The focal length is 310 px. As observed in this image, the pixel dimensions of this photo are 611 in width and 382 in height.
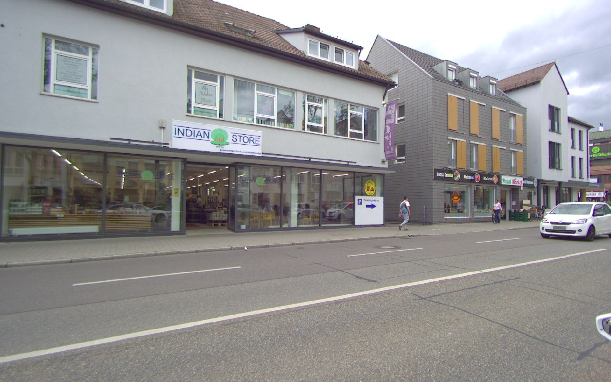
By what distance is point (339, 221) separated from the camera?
55.6 feet

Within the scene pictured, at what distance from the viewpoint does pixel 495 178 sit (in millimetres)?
23389

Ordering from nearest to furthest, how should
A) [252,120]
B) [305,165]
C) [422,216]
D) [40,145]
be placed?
[40,145] → [252,120] → [305,165] → [422,216]

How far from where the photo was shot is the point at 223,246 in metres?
9.77

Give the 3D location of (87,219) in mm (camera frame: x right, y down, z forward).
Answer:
(-8103, 923, 11554)

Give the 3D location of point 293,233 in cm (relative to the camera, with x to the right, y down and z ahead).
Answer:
(-58, 155, 1265)

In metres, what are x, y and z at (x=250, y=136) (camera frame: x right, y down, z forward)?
(-2.36, -2.25, 12.88)

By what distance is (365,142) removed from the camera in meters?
17.4

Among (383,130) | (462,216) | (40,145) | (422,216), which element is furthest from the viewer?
(462,216)

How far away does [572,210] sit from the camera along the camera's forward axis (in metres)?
12.7

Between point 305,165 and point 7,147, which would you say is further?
point 305,165

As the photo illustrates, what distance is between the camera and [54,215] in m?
10.9

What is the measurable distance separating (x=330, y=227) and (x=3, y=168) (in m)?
12.4

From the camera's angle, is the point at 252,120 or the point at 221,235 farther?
the point at 252,120

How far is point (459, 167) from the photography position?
840 inches

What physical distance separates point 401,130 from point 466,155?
4.80 meters

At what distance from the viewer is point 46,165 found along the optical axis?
1616 centimetres

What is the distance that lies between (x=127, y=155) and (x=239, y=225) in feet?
18.4

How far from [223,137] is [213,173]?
10.3 meters

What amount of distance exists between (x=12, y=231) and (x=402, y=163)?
2021cm

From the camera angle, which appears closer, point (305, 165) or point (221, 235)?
point (221, 235)

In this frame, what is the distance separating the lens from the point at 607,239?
450 inches

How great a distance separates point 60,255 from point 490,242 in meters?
12.7
